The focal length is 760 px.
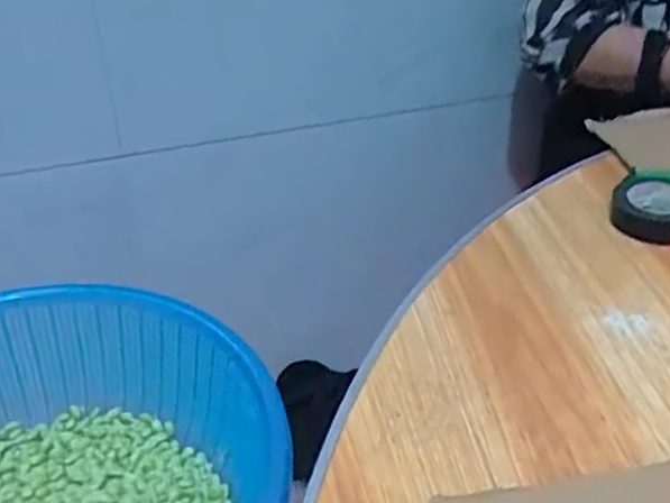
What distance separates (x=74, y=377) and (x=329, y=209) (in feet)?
1.838

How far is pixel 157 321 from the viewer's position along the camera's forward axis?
0.672 m

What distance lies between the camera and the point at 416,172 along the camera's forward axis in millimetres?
1196

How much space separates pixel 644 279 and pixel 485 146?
2.401 feet

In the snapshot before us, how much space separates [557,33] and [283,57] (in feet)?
1.390

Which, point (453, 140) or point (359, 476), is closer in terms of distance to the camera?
point (359, 476)

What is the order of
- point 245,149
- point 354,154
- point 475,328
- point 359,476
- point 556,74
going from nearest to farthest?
point 359,476, point 475,328, point 556,74, point 245,149, point 354,154

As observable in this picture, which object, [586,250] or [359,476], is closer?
[359,476]

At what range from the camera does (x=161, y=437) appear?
710 mm

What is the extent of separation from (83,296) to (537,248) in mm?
395

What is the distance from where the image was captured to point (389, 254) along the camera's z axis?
129.3 centimetres

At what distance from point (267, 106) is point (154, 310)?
26.03 inches

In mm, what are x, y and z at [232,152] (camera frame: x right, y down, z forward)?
(-134, -130, 994)

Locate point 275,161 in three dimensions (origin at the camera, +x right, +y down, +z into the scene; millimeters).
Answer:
(-82, -125, 1047)

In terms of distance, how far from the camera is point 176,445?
705 mm

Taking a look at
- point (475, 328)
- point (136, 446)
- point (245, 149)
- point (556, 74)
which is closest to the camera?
point (475, 328)

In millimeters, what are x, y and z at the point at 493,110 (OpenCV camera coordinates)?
(242, -215, 1166)

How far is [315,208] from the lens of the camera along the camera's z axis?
1167mm

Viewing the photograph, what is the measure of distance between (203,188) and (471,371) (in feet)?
2.171

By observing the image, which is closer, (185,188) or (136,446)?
(136,446)

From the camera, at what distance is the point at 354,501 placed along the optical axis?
0.366 m

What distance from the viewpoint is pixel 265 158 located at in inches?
40.67

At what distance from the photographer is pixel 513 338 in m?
0.462
